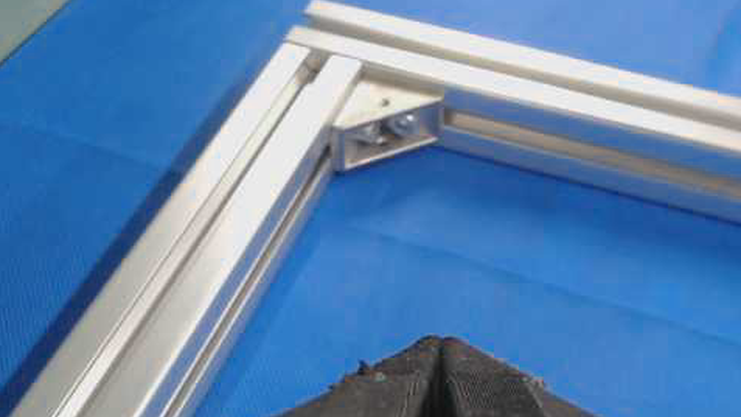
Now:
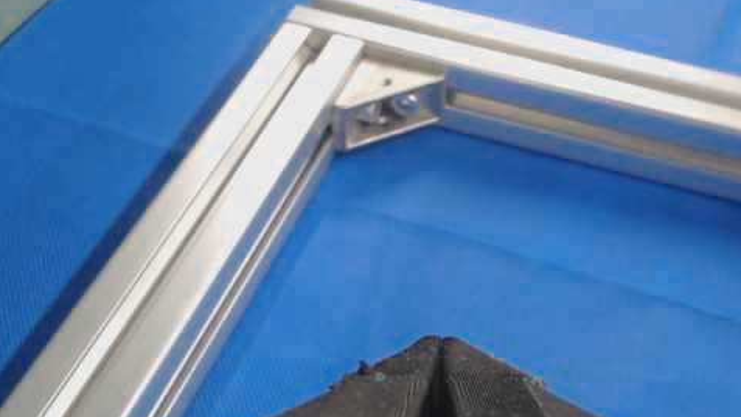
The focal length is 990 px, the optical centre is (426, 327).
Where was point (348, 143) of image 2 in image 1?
[347, 163]
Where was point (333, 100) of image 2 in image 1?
[331, 120]
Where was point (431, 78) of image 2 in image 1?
[429, 99]
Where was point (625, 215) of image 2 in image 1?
[625, 236]
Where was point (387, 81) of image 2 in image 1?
[385, 102]
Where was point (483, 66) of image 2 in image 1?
[483, 86]
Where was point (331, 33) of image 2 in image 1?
[330, 53]
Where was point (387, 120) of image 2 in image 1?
[386, 140]
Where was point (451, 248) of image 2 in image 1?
[451, 268]
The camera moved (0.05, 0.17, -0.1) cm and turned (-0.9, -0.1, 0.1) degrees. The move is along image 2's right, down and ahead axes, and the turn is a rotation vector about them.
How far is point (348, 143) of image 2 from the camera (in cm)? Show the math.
Match in image 1: (347, 163)
Lens distortion: small
Corrected for the turn = (347, 163) rotated by (0.9, 0.1, -0.1) degrees = (348, 147)
Disparity in y = 147 - 143 = 4 px, too small to triangulate
Depth by eye ≈ 33.0 cm
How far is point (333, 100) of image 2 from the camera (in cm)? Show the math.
Match in image 1: (331, 120)
Lens distortion: small
Corrected for the turn = (331, 120) rotated by (0.9, 0.1, -0.1) degrees = (332, 104)
Disparity in y = 104 - 100 = 4 px, too small to triangulate
Depth by eye ≈ 32.1 cm
